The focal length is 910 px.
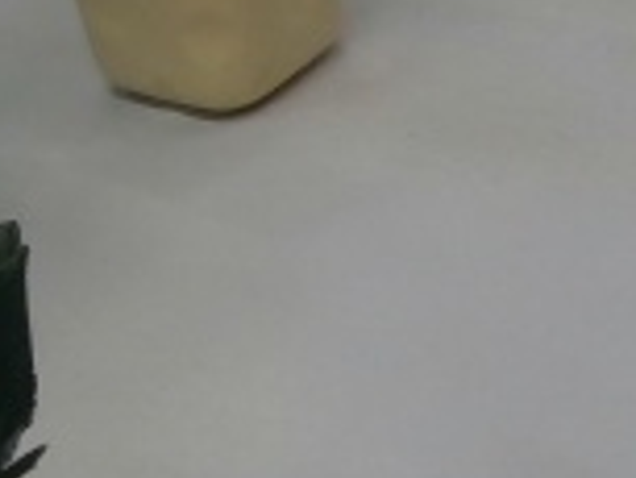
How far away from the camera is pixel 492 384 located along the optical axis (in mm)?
220

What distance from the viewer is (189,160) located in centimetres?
32.2

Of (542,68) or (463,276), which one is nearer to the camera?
(463,276)

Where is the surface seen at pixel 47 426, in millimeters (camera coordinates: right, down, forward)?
(-68, 47, 229)

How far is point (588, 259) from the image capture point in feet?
0.826

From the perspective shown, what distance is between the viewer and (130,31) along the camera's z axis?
1.089 ft

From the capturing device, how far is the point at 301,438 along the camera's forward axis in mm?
215

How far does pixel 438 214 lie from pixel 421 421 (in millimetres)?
82

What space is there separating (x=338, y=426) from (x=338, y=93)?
165 millimetres

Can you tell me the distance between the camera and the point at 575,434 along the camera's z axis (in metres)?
0.205

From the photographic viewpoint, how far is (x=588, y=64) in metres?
0.341

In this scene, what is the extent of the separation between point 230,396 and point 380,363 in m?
0.039

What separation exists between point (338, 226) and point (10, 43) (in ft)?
0.761

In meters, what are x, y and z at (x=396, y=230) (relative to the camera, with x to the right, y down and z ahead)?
(0.024, -0.003, 0.274)

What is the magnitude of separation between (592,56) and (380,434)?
0.197m

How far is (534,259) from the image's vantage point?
255 mm

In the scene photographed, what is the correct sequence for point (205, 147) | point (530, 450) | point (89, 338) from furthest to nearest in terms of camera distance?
point (205, 147)
point (89, 338)
point (530, 450)

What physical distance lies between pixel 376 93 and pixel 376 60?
0.029 meters

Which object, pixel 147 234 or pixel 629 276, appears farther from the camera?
pixel 147 234

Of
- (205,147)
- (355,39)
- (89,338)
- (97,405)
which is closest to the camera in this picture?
(97,405)

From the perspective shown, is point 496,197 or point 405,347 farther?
point 496,197

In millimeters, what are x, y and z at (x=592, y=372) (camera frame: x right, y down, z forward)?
(66, 32, 219)

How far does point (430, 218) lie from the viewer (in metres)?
0.277
